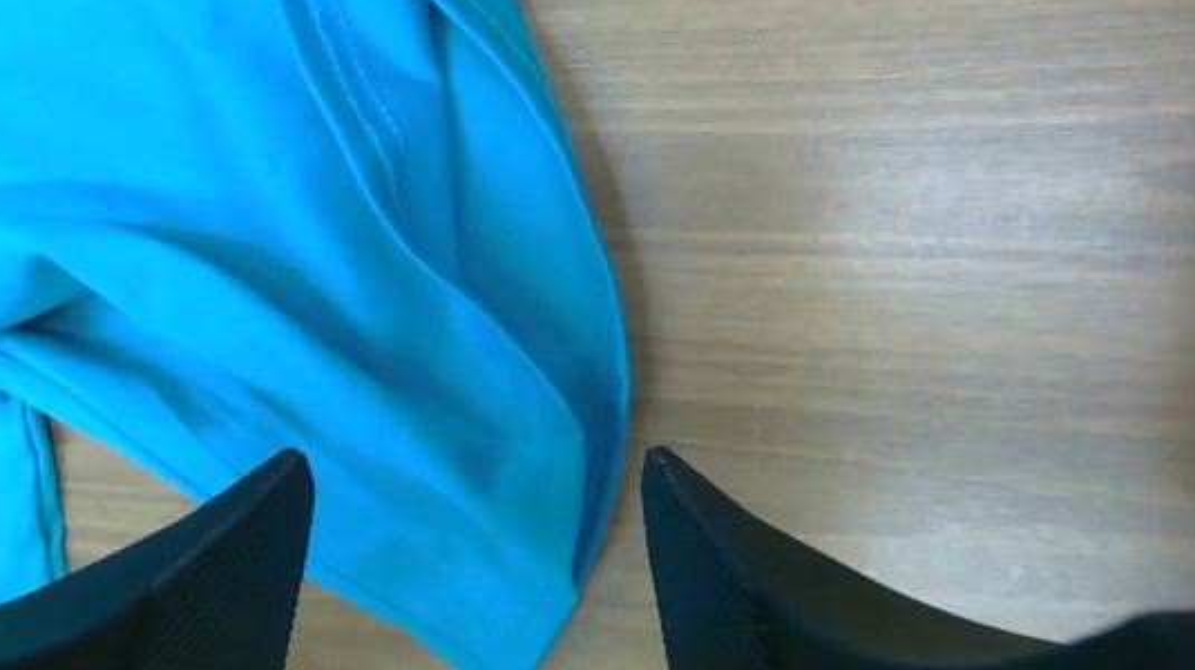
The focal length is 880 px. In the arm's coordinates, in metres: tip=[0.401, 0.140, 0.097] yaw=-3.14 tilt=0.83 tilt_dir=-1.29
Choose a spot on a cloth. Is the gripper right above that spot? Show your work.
Cloth: pixel (179, 159)
Where the gripper would land: (560, 412)
Offset right in the picture ≈ -0.110 m
Offset up in the picture ≈ 0.066 m
Picture right, in the arm's axes = (cos(yaw), sin(yaw)) = (cos(-3.14), sin(-3.14)) = (-1.000, -0.002)
Picture up, in the arm's axes = (-sin(yaw), cos(yaw)) = (0.002, -1.000)
Move = offset right · picture right + offset up · picture up = -0.110 · (-1.000, -0.002) + 0.066 · (0.002, -1.000) = (0.110, -0.066) m
Goal = tip + move = (0.401, 0.140) + (0.110, -0.066) = (0.511, 0.074) m
Distance to move = √(0.110² + (-0.066)²) = 0.128 m
Lined up (within 0.02 m)? 0.128 ≥ 0.02, so no
